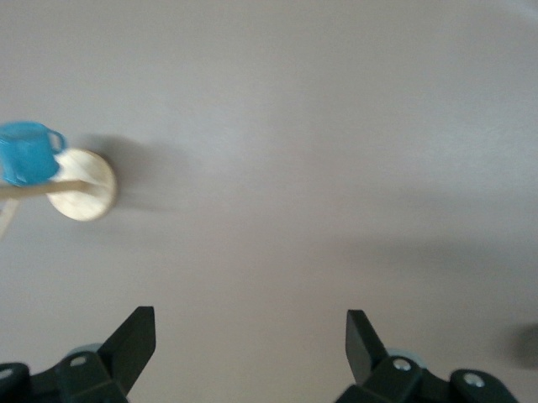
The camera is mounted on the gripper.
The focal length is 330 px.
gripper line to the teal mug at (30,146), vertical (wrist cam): 0.118 m up
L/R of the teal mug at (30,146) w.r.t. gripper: left
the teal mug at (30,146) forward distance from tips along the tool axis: 0.290 m
